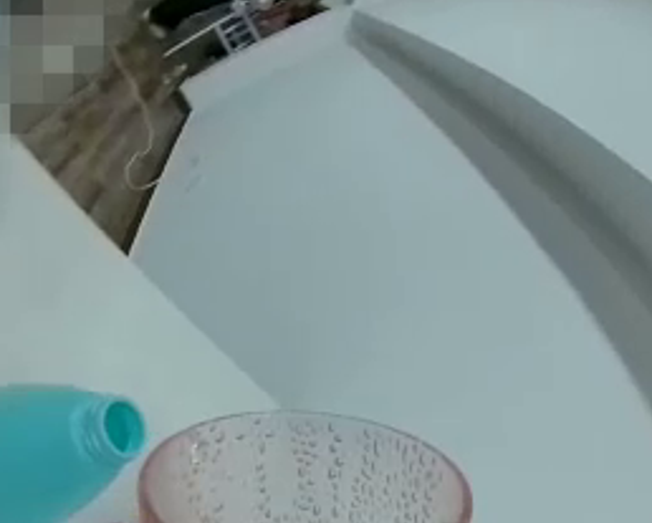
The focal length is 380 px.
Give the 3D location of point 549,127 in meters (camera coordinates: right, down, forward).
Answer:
(0.491, -0.312, 0.792)

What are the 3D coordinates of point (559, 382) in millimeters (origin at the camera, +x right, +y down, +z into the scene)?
(358, 170, 509)

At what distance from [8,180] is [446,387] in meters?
0.618

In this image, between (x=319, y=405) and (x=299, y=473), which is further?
(x=319, y=405)

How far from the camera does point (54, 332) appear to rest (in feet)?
0.841

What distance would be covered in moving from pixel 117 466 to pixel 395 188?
99.8 cm

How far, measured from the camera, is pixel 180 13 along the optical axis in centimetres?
285.3

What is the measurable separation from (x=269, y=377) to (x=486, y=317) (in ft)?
1.416

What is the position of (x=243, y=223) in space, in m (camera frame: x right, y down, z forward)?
(-0.263, -0.126, 1.228)

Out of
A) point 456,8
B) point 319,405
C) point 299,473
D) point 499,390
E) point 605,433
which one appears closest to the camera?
point 299,473

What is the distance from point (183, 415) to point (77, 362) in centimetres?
13.8

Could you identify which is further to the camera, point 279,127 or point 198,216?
point 279,127

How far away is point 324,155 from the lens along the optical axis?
1.347 metres

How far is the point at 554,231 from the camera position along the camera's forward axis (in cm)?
72.8

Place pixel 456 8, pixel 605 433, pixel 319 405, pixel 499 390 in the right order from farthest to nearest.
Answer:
pixel 456 8
pixel 319 405
pixel 499 390
pixel 605 433

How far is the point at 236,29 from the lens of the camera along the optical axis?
2.876m

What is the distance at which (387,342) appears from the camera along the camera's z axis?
0.688 meters

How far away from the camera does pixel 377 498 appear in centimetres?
9.2

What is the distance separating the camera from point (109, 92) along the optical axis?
188.3 cm

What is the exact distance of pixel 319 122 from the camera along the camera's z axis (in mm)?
1584

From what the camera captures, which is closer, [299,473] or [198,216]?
[299,473]

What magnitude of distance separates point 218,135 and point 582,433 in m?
2.093

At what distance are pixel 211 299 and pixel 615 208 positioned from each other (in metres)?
0.955
